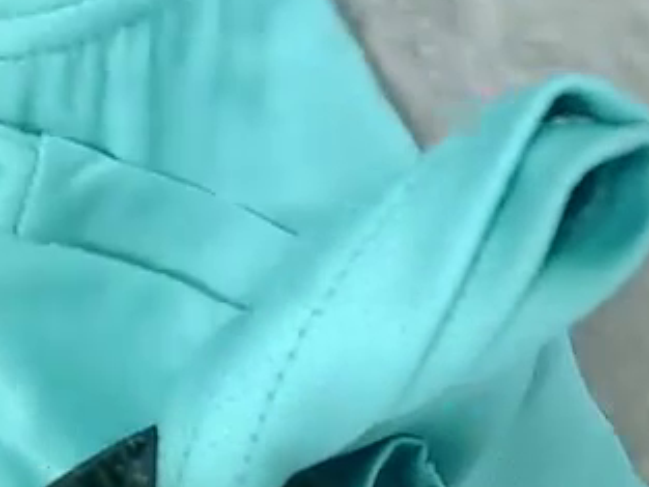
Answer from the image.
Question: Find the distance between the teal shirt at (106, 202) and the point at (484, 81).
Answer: 9.4 cm.

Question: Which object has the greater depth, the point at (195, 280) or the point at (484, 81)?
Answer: The point at (484, 81).

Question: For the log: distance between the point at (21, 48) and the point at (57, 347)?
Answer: 6.4 cm.

